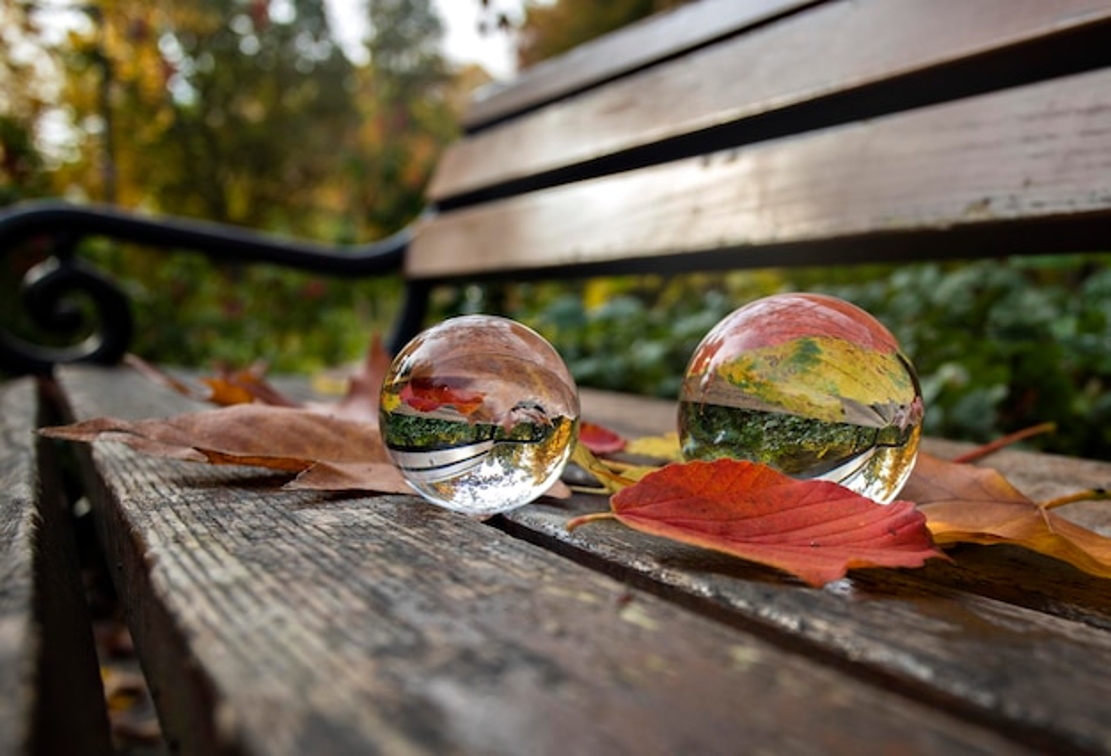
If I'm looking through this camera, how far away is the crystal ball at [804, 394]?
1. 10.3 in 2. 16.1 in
2
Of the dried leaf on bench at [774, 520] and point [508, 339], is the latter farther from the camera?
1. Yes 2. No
1
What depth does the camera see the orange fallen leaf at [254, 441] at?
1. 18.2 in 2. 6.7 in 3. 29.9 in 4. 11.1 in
1
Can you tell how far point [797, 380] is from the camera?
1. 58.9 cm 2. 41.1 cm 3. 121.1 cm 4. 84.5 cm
2
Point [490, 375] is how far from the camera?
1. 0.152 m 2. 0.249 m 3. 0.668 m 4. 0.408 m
4
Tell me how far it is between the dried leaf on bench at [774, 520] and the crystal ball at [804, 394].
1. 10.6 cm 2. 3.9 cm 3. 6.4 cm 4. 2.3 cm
3
